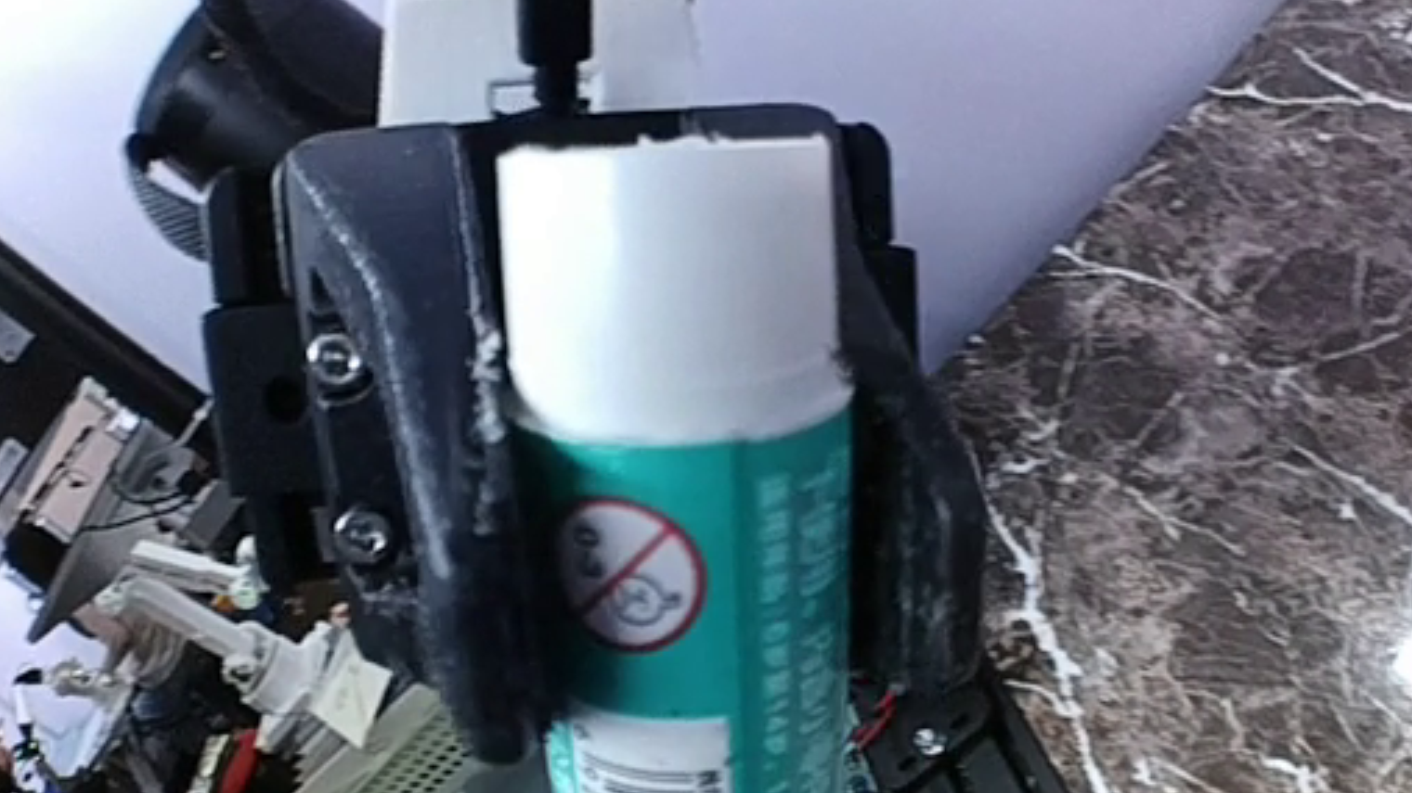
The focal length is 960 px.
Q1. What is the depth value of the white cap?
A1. 5.2 cm

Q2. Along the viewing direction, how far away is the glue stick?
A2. 5.3 cm

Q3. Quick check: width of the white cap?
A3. 2.0 cm

